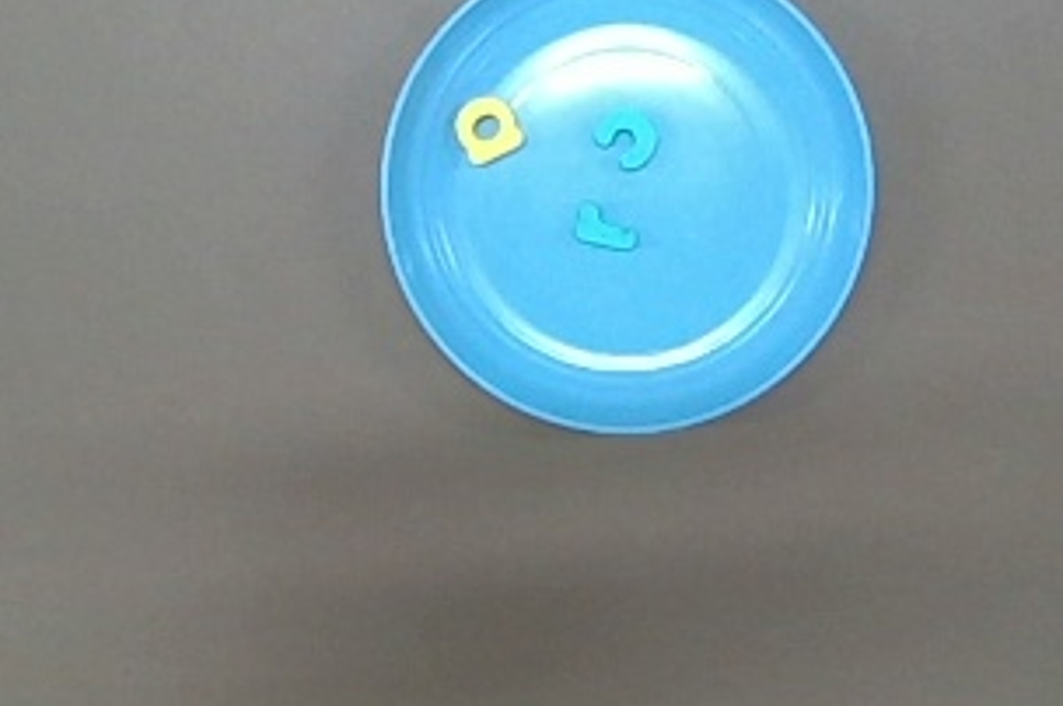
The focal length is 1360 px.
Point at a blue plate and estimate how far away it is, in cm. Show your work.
Pixel: (729, 277)
Edges: (379, 188), (875, 188)
Size in pixels = 875 - 379 = 496 px
True size ≈ 19.9 cm
Depth = focal length * true size / size in pixels = 1360 * 19.9 / 496 = 54.6 cm
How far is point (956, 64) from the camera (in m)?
0.559
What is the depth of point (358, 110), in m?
0.566
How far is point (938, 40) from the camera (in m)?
0.558
